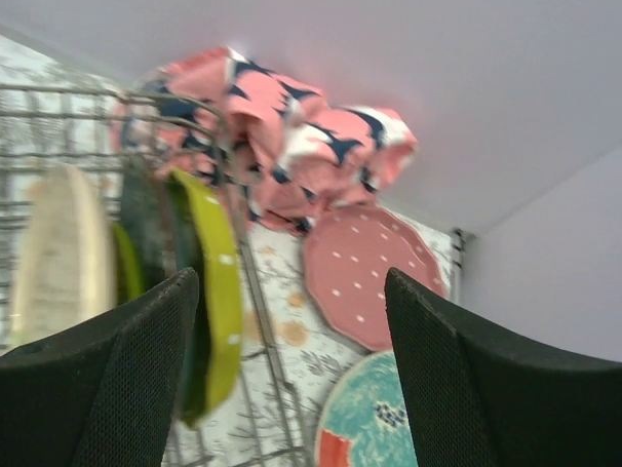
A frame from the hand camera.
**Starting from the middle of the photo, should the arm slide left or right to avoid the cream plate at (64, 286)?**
Right.

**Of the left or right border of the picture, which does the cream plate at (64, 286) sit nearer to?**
Left.

